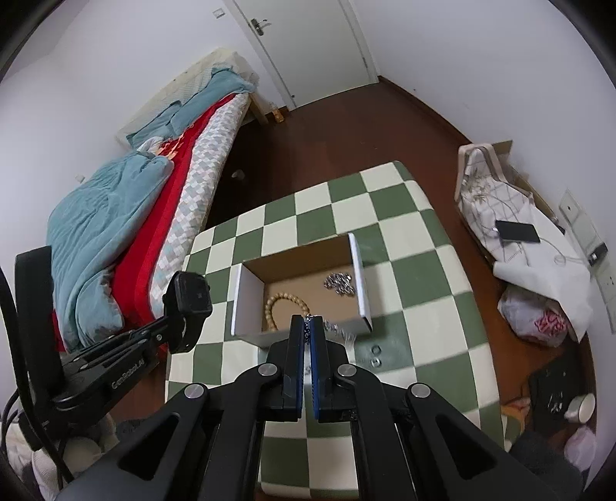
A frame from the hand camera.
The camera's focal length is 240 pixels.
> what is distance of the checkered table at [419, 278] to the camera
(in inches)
12.3 in
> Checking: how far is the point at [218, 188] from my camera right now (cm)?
161.1 cm
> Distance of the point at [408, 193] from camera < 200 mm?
no
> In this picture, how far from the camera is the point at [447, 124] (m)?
0.996 m
